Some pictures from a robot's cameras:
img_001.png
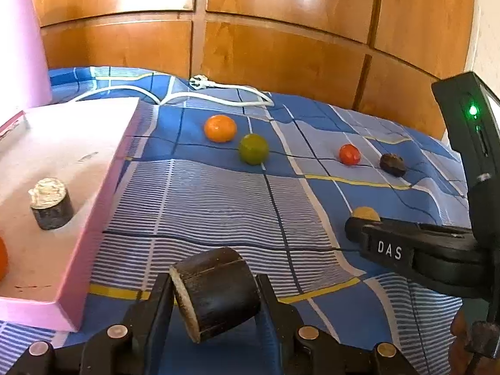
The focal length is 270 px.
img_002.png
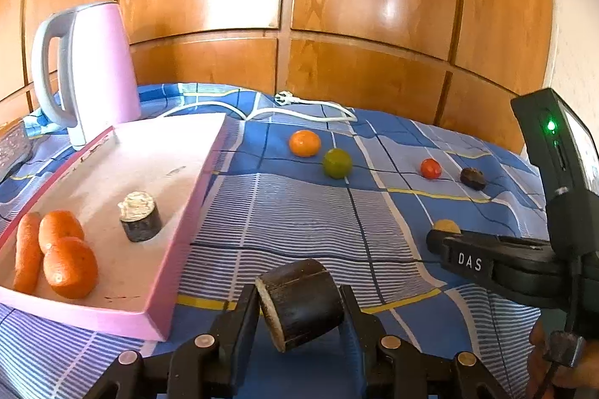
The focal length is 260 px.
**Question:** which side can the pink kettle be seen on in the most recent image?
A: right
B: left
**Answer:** B: left

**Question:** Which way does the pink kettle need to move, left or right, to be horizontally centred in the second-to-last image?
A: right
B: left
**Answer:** A: right

